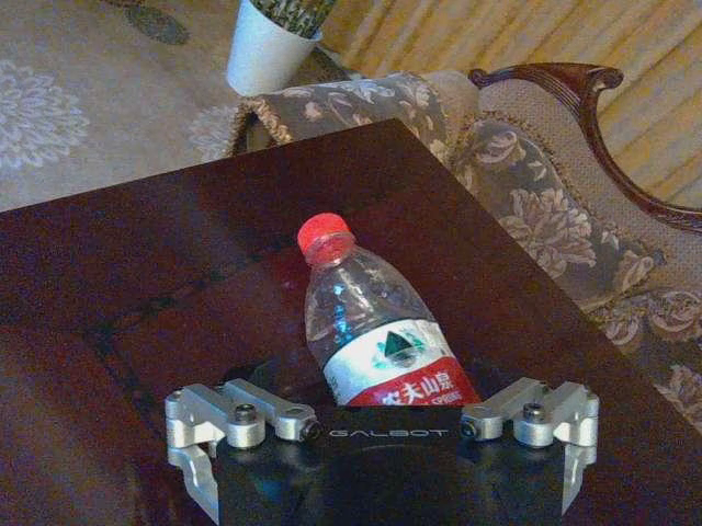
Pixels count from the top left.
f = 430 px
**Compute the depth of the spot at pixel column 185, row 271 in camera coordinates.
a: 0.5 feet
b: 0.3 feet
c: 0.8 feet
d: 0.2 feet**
c: 0.8 feet

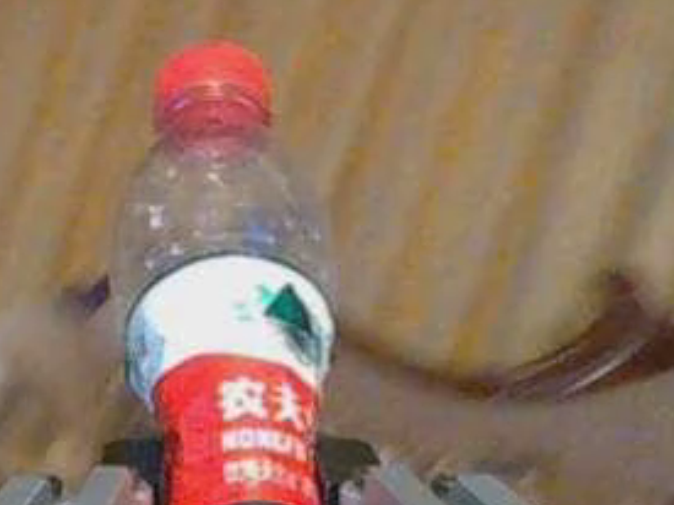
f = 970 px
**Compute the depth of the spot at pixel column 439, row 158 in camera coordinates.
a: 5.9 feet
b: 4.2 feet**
a: 5.9 feet

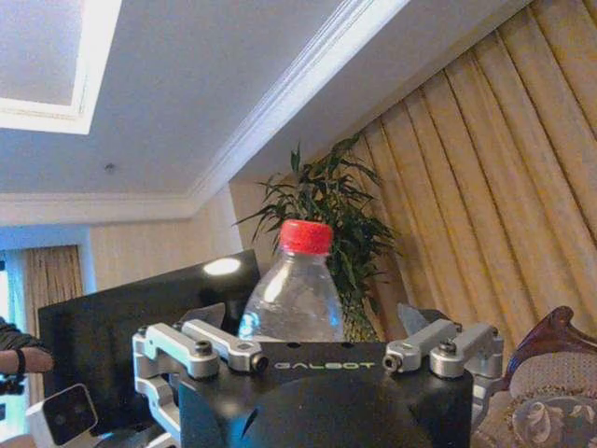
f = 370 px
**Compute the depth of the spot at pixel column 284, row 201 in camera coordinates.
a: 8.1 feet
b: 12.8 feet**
a: 8.1 feet

